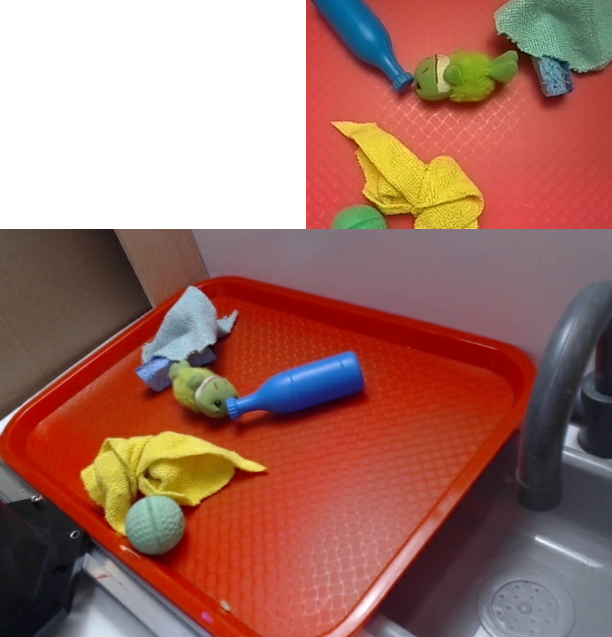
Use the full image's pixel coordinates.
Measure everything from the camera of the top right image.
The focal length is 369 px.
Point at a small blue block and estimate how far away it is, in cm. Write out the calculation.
Pixel: (558, 79)
Opposite edges: (547, 56), (560, 94)
Span in the image = √((560 - 547)² + (94 - 56)²) = 40 px
True span ≈ 3.2 cm
Distance = focal length · true span / span in the image = 369 · 3.2 / 40 = 29.5 cm
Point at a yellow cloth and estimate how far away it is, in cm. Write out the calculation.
Pixel: (417, 190)
Opposite edges: (368, 200), (452, 158)
Span in the image = √((452 - 368)² + (200 - 158)²) = 94 px
True span ≈ 7.0 cm
Distance = focal length · true span / span in the image = 369 · 7.0 / 94 = 27.5 cm
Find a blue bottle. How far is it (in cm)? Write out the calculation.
Pixel: (355, 24)
Opposite edges: (346, 44), (379, 18)
Span in the image = √((379 - 346)² + (44 - 18)²) = 42 px
True span ≈ 3.4 cm
Distance = focal length · true span / span in the image = 369 · 3.4 / 42 = 29.9 cm
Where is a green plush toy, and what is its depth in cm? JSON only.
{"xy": [461, 77], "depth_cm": 27.7}
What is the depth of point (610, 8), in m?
0.297
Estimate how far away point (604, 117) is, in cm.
29.9
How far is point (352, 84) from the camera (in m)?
0.311
